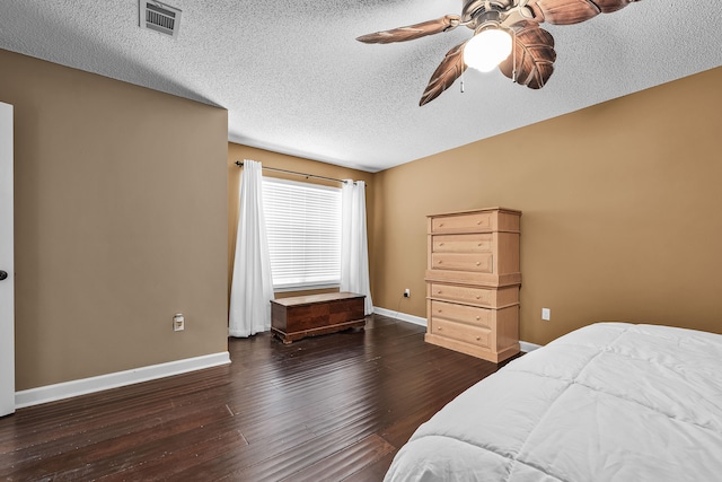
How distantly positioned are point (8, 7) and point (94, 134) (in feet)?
2.80

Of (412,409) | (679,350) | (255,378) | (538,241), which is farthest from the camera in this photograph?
(538,241)

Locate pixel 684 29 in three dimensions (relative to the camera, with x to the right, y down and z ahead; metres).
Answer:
(1.98, -1.29, 1.94)

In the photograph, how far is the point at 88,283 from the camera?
8.09 ft

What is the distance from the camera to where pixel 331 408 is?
223 centimetres

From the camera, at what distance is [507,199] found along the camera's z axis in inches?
144

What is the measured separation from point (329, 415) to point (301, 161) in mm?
3486

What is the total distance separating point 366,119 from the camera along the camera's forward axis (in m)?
3.29

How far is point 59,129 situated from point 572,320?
4.69 meters

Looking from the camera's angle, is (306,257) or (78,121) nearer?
(78,121)

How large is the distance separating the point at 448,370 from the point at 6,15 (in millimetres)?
3972

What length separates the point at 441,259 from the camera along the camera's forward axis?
12.1ft

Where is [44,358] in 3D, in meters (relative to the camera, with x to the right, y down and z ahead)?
(-2.30, 0.85, 2.30)

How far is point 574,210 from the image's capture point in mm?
3109

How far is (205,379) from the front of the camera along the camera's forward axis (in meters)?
2.68

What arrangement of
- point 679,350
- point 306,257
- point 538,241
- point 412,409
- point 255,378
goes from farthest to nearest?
point 306,257 → point 538,241 → point 255,378 → point 412,409 → point 679,350

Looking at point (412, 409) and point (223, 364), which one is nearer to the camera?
point (412, 409)

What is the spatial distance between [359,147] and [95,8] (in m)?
2.81

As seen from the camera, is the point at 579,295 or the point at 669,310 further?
the point at 579,295

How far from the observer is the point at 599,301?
2.95m

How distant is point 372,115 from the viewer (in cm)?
321

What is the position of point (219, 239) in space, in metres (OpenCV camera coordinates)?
(-1.37, -0.01, 3.07)

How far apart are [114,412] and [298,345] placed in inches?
68.3
